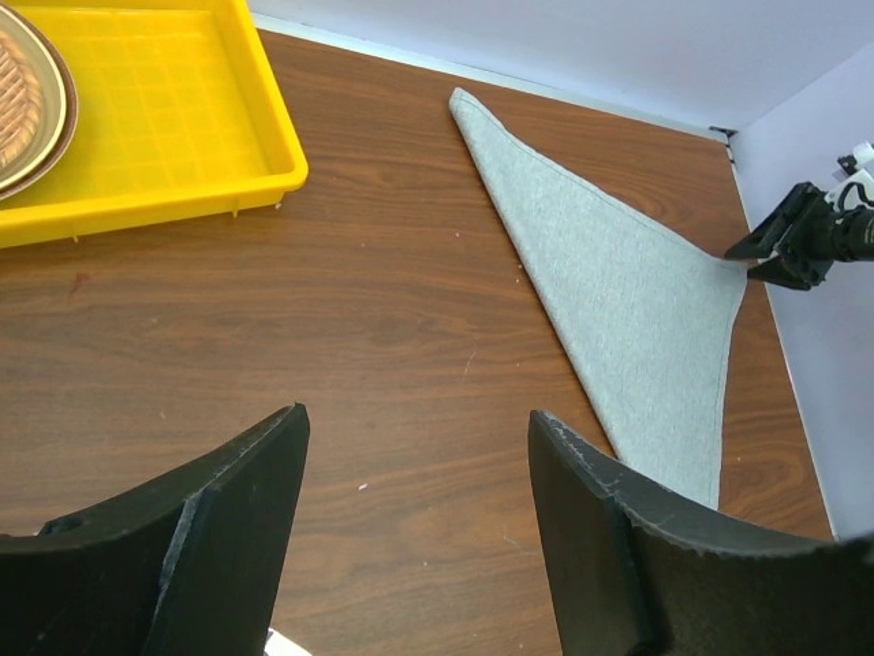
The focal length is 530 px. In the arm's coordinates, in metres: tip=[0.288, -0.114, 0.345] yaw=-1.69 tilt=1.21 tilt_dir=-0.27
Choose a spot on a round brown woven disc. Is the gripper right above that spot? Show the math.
Round brown woven disc: pixel (22, 133)
Where the gripper would land: (271, 486)
Gap right in the picture ~ -0.211 m
Gap up in the picture ~ 0.244 m
Picture right, in the arm's axes = (cos(yaw), sin(yaw)) = (cos(-1.69), sin(-1.69)) = (-0.119, -0.993)
Picture up, in the arm's axes = (-sin(yaw), cos(yaw)) = (0.993, -0.119)
Move = gap right * picture right + gap up * picture up = -0.211 * (-0.119, -0.993) + 0.244 * (0.993, -0.119) = (0.267, 0.180) m
Target = tip + move = (0.288, -0.114) + (0.267, 0.180) = (0.555, 0.066) m
Length of the move = sqrt(0.267**2 + 0.180**2) = 0.322 m
Lined up (within 0.02 m)? 0.322 >= 0.02, so no
